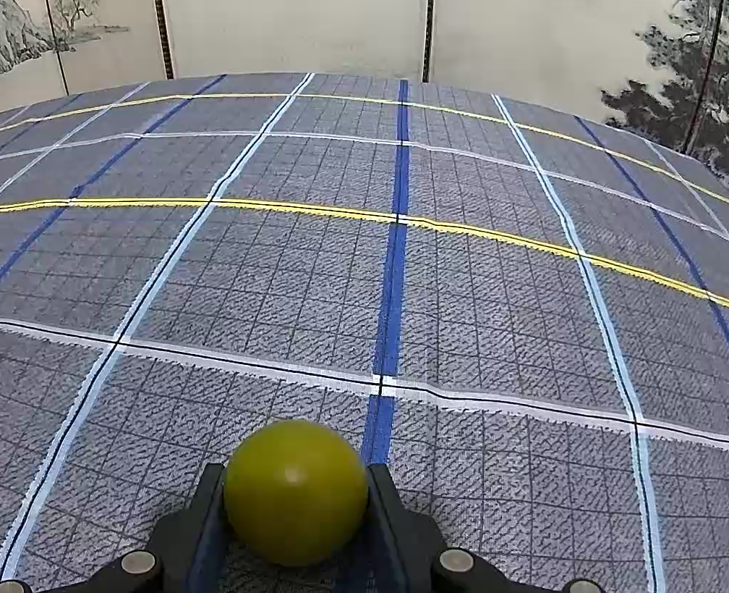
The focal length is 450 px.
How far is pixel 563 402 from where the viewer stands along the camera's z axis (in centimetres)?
15.2

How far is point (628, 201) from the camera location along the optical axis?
0.981 feet

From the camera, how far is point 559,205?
26.9 cm

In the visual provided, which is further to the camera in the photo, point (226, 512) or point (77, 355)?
point (77, 355)

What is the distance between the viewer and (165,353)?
6.01 inches

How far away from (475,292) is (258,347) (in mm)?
97

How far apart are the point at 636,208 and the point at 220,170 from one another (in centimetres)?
30.1

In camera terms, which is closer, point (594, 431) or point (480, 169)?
point (594, 431)

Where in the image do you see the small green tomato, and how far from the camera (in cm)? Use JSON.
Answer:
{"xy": [295, 492], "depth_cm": 8.8}

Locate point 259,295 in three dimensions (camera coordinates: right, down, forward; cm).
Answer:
(-4.3, -0.1, 18.0)

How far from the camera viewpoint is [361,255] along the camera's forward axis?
0.20 meters

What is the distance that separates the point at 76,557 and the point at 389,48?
830 millimetres

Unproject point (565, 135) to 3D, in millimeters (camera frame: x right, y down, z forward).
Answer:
(205, -165, 393)

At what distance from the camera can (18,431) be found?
11.9 centimetres

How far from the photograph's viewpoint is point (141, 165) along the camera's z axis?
0.28 meters

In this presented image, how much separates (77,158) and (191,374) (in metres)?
0.27

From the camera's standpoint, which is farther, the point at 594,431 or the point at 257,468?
the point at 594,431

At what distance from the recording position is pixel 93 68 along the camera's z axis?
0.84 m
